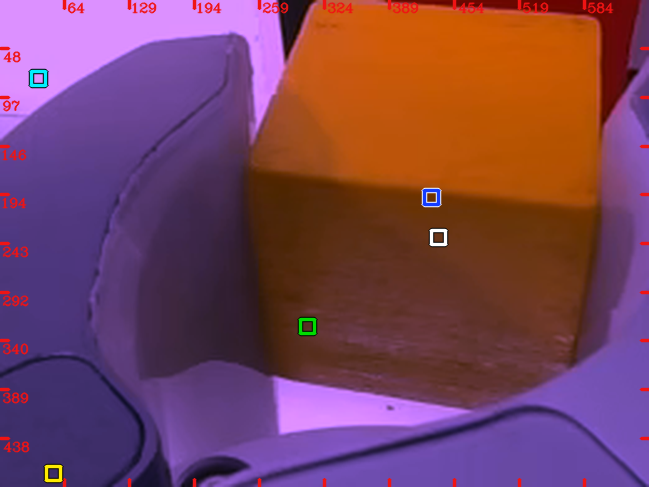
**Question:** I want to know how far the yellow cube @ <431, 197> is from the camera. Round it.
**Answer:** 11 cm

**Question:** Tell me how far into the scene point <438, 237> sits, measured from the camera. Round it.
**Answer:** 11 cm

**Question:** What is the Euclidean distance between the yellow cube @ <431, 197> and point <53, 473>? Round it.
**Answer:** 5 cm

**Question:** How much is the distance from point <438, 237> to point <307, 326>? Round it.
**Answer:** 2 cm

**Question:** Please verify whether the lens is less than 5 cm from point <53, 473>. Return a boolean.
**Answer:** false

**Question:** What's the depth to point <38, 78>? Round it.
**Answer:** 24 cm

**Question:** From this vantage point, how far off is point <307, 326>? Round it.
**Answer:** 12 cm

